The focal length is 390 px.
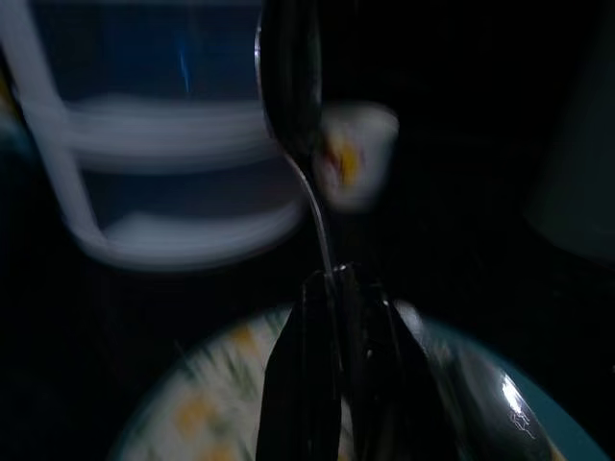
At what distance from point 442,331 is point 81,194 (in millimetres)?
270

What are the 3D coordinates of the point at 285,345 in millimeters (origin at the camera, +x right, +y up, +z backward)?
(-5, -24, -77)

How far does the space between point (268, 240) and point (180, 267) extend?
0.08m

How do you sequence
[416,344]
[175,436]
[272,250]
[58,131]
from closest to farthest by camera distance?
[416,344], [175,436], [58,131], [272,250]

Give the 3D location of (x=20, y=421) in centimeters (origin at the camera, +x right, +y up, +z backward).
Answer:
(-16.3, -11.2, -22.0)

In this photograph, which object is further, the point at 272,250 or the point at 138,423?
the point at 272,250

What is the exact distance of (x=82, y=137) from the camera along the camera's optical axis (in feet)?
0.86

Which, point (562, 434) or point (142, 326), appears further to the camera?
point (142, 326)

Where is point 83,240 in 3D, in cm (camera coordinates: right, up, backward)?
(-18.5, -1.3, -31.9)

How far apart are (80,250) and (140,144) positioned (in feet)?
0.48

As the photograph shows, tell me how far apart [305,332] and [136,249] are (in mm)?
291

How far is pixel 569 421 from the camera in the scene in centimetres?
19.9

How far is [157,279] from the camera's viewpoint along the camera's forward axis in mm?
330

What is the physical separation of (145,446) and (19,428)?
3.65 inches

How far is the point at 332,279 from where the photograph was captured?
0.09 meters

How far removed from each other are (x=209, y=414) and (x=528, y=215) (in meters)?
0.37

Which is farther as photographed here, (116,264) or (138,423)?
(116,264)

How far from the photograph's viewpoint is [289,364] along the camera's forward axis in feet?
0.24

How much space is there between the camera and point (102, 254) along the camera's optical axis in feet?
1.09

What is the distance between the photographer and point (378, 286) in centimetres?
8.8

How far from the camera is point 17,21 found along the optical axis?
0.24 m

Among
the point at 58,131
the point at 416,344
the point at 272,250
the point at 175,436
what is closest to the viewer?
the point at 416,344

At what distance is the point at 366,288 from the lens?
86 mm
